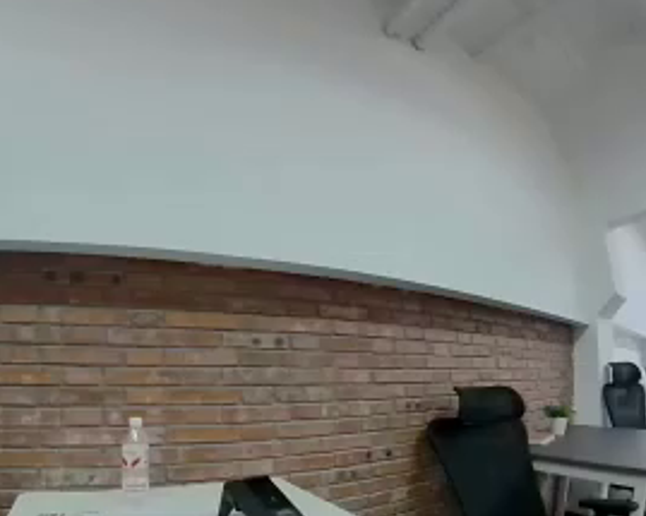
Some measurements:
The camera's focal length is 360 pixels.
**Question:** I need to know if pixel [371, 423] is closer than 2 meters to the camera. Yes or no?
**Answer:** Yes

**Question:** What's the spatial distance between pixel [407, 92] and pixel [181, 457]? Report lengths in m. A rough figure will do.
**Answer:** 1.9 meters

**Question:** How far is pixel [181, 457] from where the picture was taken? Report lengths in m. A rough figure will do.
**Answer:** 0.9 meters

**Question:** which one is more distant pixel [419, 301] or pixel [54, 380]
**Answer:** Pixel [419, 301]

